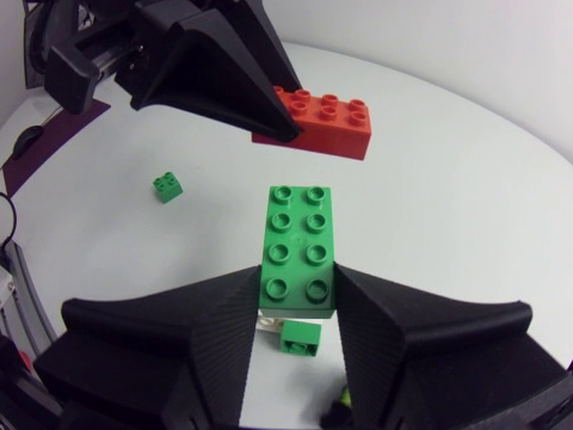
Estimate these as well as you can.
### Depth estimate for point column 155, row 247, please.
30.3 cm

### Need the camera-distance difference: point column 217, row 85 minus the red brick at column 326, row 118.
-2.3 cm

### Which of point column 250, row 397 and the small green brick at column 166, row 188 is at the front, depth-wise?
Point column 250, row 397

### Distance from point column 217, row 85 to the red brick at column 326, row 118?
5.6 cm

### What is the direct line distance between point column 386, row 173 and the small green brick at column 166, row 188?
30.4 cm

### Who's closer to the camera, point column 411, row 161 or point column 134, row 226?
Point column 134, row 226

